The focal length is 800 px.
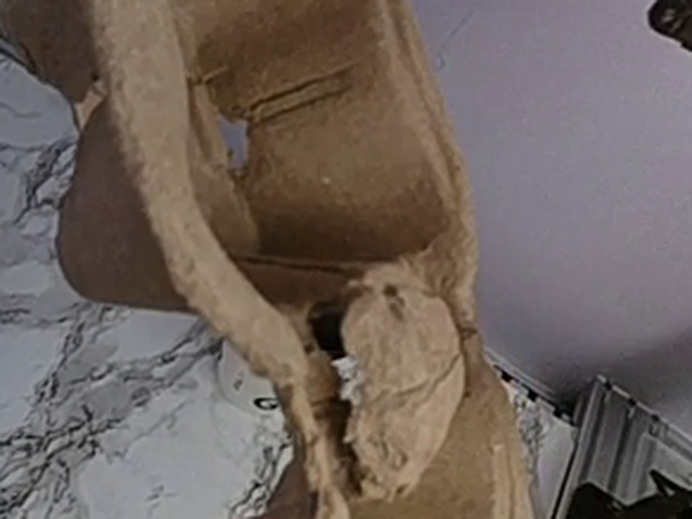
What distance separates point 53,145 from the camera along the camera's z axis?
2.076ft

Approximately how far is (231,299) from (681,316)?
24.56 inches

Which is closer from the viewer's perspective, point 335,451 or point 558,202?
point 335,451

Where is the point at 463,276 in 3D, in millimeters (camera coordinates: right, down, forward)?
(23, 3, 155)

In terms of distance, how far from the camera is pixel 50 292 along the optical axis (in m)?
0.549

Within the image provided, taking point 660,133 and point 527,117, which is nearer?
point 660,133

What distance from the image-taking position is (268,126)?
0.165 metres

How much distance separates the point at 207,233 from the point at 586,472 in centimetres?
61.7

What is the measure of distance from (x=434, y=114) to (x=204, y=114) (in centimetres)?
4.7

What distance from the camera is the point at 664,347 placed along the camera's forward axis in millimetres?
662

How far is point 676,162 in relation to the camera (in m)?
0.559

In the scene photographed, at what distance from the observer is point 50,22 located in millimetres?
117

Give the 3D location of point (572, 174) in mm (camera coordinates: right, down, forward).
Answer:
(175, -65, 601)

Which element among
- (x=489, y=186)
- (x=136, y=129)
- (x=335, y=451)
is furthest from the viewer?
(x=489, y=186)

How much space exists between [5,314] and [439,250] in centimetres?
45.0

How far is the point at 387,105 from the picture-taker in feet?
0.528

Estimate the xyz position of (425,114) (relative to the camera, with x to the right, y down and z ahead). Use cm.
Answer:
(1.6, -3.0, 16.2)

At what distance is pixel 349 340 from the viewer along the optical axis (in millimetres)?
110

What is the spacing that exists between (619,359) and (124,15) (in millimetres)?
674

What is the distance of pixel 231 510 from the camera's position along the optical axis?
500 mm

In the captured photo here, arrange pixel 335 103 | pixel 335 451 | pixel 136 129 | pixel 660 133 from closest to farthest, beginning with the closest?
pixel 136 129, pixel 335 451, pixel 335 103, pixel 660 133

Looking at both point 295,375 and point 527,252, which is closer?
point 295,375

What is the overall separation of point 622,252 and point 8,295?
47.3 cm
